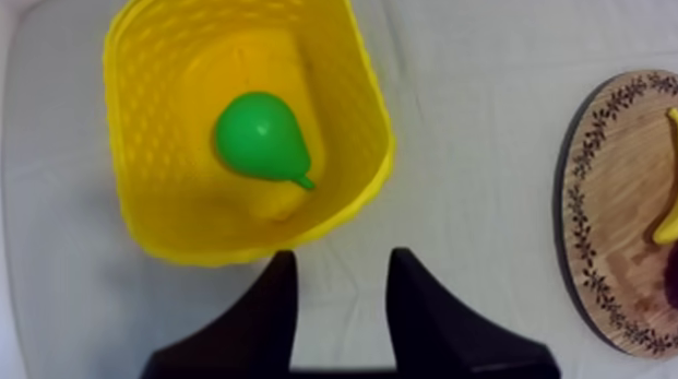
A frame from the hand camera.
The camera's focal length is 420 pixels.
<question>Pixel (49, 6) and pixel (615, 320): which is further from the camera?
A: pixel (615, 320)
B: pixel (49, 6)</question>
<answer>B</answer>
<question>In terms of depth, which comes first from the camera: pixel (7, 250) or pixel (217, 122)?
A: pixel (7, 250)
B: pixel (217, 122)</question>
<answer>B</answer>
<question>the depth at pixel (655, 369)?
A: 17.8 cm
B: 34.0 cm
C: 65.1 cm</question>
<answer>B</answer>
<question>the depth at pixel (641, 43)?
A: 97.3 cm
B: 61.4 cm
C: 38.7 cm</question>
<answer>C</answer>
<question>How far back from the lens is pixel (472, 156)?
A: 19.9 cm
B: 38.0 cm
C: 10.4 cm</question>
<answer>B</answer>
